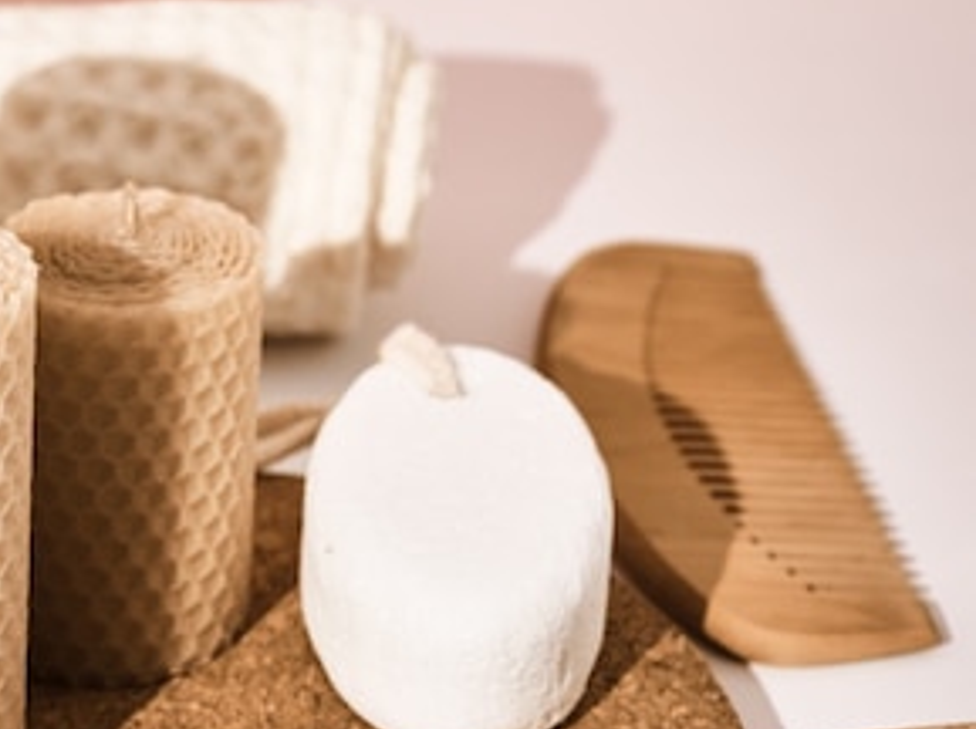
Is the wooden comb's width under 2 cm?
No.
